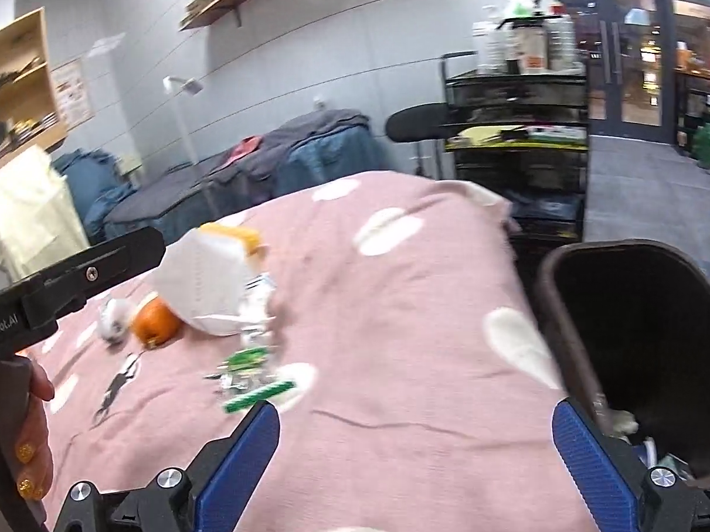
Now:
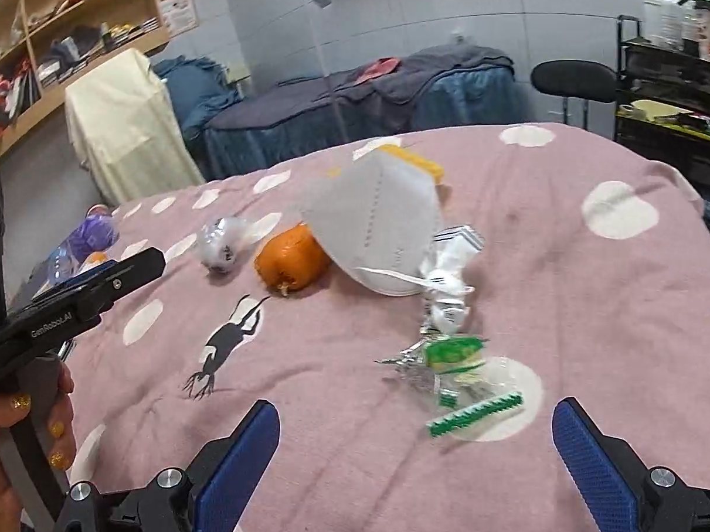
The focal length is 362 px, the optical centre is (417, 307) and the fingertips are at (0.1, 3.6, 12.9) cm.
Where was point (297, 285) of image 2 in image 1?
[161, 338]
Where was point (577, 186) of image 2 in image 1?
[359, 221]
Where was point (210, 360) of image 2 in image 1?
[106, 399]
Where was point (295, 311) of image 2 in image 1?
[160, 357]
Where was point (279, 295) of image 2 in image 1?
[149, 348]
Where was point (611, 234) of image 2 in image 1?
[376, 251]
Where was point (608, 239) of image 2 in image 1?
[373, 256]
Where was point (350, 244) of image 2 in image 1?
[186, 301]
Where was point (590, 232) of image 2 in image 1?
[360, 255]
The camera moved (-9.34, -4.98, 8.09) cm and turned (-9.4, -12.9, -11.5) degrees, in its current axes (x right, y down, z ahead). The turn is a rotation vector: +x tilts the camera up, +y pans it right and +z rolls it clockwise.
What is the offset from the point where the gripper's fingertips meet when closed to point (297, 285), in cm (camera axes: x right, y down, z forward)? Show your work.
Match in image 1: (161, 338)
Lens distortion: large, but it has little effect on this depth
Without the rotation = (161, 338) rotated by (9.4, 12.9, 11.5) degrees = (271, 240)
Shift in y = 240 - 285 = -45 px
Pixels from centre = 240 - 307 = -67 px
Depth = (focal length * move down - pixels from centre * move ahead) / shift = (362 * (-4.98) - (-67) * 8.09) / (-45) = (-1802.76 - (-542.03)) / (-45) = -1260.73 / (-45) = 28.0 cm
Right of the camera ~ -9.6 cm
Down from the camera ~ -1.8 cm
From the fingertips = (right, down, depth) - fingertips = (-9.6, -1.8, 28.0) - (0.1, 3.6, 12.9) = (-9.7, -5.4, 15.1) cm
Would closing now pinch that exact spot? no
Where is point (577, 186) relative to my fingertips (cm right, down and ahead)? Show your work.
Match in image 1: (359, 221)
Lens distortion: too large to triangulate
Depth by eye ~ 28.3 cm
Right of the camera ~ 14.1 cm
Down from the camera ~ -10.6 cm
From the fingertips = (right, down, depth) - fingertips = (14.1, -10.6, 28.3) - (0.1, 3.6, 12.9) = (14.0, -14.2, 15.4) cm
Would closing now pinch that exact spot? no
